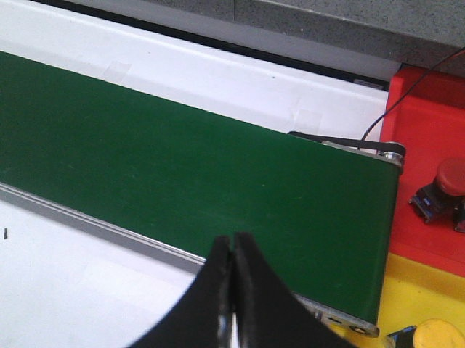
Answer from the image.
**Seen from the wrist camera, if the arm fetches the red button at (451, 170) and brings it back to the gripper's starting point, is the trip back a move to the left?**
yes

**Calling sorted(objects, key=lambda o: o.y) on pixel coordinates with y pointing down, which is first, the yellow button at (434, 333) or the red button at (451, 170)?**
the red button

